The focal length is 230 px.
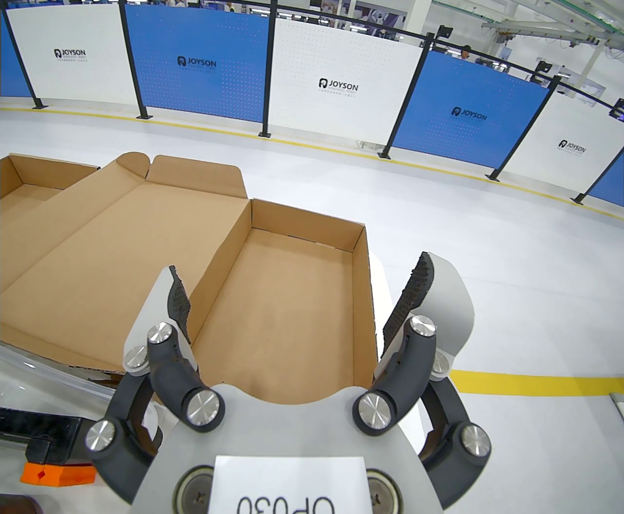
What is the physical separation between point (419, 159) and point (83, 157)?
2847 mm

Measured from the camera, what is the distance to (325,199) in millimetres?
1634

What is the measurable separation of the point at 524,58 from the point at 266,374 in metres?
4.197

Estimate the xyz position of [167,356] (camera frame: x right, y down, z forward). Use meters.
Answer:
(-0.042, 0.033, 0.073)

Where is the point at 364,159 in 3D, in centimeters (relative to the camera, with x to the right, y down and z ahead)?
(59.7, -87.0, 219.3)

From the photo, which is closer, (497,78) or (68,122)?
(497,78)

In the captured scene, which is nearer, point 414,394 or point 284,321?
point 414,394

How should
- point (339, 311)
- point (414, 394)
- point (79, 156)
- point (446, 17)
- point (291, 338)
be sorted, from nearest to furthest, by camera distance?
point (414, 394), point (291, 338), point (339, 311), point (79, 156), point (446, 17)

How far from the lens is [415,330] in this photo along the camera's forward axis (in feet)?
0.255

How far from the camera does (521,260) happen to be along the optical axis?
4.877ft

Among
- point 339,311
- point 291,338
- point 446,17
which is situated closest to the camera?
point 291,338

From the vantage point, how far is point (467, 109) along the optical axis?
1.875 meters

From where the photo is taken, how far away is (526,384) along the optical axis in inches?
35.99

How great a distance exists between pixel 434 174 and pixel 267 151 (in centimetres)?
158.2

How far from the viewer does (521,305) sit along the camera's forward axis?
3.976 feet

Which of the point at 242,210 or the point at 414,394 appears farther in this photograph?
the point at 242,210

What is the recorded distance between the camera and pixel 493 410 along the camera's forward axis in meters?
0.838

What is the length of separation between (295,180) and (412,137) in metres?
1.233

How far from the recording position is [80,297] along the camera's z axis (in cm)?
24.7

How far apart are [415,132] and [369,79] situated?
2.005 feet

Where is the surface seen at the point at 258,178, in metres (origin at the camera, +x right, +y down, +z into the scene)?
(-0.311, -0.531, 1.713)

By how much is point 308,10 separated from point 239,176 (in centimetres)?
205.2

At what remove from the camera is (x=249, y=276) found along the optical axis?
0.369 m
